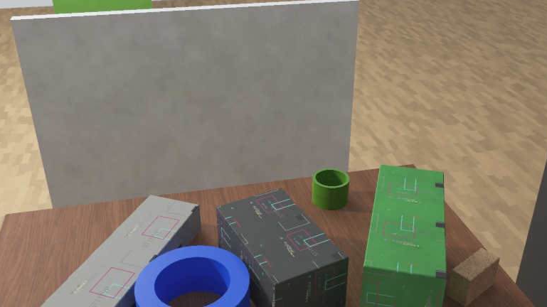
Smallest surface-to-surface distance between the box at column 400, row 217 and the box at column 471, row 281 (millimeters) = 17
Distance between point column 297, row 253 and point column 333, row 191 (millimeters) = 182
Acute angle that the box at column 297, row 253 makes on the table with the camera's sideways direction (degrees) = 63
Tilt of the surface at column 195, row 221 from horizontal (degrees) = 90
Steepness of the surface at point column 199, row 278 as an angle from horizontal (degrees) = 90
